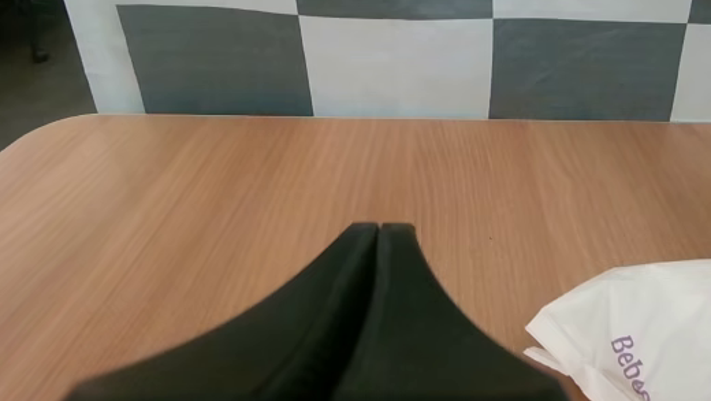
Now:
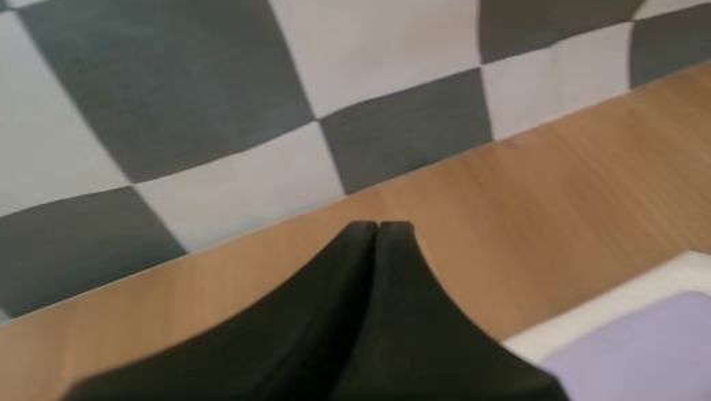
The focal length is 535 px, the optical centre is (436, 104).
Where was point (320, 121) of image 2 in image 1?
[496, 21]
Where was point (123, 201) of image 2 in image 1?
[282, 32]
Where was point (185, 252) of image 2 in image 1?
[312, 113]
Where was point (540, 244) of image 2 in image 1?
[704, 234]
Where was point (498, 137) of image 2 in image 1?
[676, 118]
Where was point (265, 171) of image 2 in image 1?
[421, 54]
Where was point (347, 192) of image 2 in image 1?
[491, 115]
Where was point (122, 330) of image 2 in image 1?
[230, 155]
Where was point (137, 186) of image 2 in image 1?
[300, 19]
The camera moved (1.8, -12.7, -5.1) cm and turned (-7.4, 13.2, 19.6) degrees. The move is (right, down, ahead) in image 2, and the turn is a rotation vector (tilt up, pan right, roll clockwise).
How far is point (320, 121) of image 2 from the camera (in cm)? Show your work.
Same point in image 1: (496, 21)
Lens distortion: small
Corrected for the turn = (496, 21) rotated by (7.4, -13.2, -19.6) degrees = (330, -46)
Disparity in y = -46 - 121 = -167 px
Pixels from centre = -46 - 104 = -150 px
Depth = (focal length * move down - pixels from centre * move ahead) / disparity = (535 * (-12.7) - (-150) * (-5.1)) / (-167) = (-6794.5 - 765) / (-167) = -7559.5 / (-167) = 45.3 cm
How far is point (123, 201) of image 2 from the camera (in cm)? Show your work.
Same point in image 1: (282, 32)
Lens distortion: small
Corrected for the turn = (282, 32) rotated by (7.4, -13.2, -19.6) degrees = (103, 36)
Disparity in y = 36 - 201 = -165 px
Pixels from centre = 36 - 104 = -68 px
Depth = (focal length * move down - pixels from centre * move ahead) / disparity = (535 * (-12.7) - (-68) * (-5.1)) / (-165) = (-6794.5 - 346.8) / (-165) = -7141.3 / (-165) = 43.3 cm
